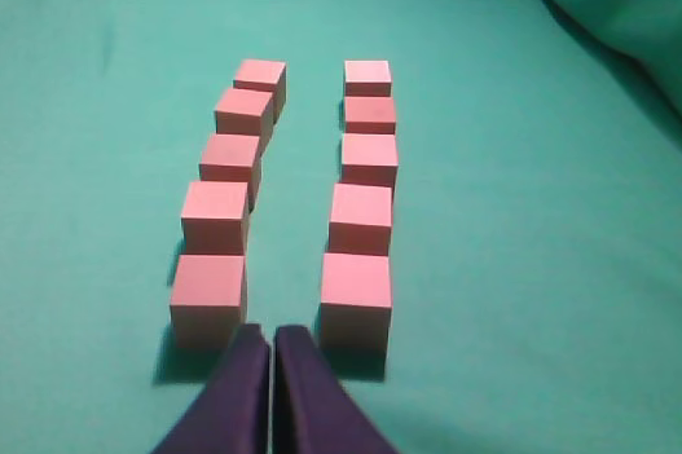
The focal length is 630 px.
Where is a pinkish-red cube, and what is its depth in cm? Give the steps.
Pixel: (231, 158)
Endpoints: (199, 166), (261, 173)
Span in pixels = √((261 - 199)² + (173 - 166)²) = 62 px
Real span ≈ 3.6 cm
Distance from the camera = focal length × real span / span in pixels = 630 × 3.6 / 62 = 36.6 cm
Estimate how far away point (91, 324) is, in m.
0.29
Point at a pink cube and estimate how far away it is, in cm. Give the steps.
Pixel: (356, 294)
Endpoints: (353, 349), (359, 254)
Span in pixels = √((359 - 353)² + (349 - 254)²) = 95 px
Real span ≈ 4.0 cm
Distance from the camera = focal length × real span / span in pixels = 630 × 4.0 / 95 = 26.5 cm
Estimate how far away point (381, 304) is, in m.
0.26
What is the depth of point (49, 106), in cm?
43.9
